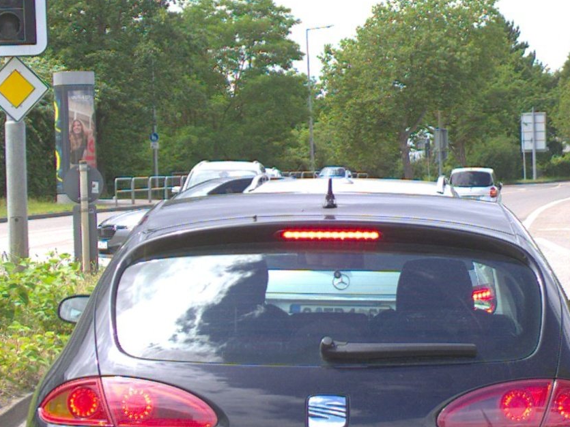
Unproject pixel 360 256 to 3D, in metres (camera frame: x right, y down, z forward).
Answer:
(0.20, 0.11, 6.26)

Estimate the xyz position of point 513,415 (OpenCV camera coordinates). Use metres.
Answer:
(0.58, 0.51, 5.95)

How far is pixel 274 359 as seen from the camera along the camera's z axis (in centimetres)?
644

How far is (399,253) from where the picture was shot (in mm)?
6135

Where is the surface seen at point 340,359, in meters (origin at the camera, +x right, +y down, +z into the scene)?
(0.15, 0.40, 6.52)

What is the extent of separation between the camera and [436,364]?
6.39 m

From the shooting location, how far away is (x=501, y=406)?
595cm

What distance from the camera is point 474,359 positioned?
6.50 metres

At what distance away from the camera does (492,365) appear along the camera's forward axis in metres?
6.47

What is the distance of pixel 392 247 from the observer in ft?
20.6

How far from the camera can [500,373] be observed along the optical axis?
5.99 metres

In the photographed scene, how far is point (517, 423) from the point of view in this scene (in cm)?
597
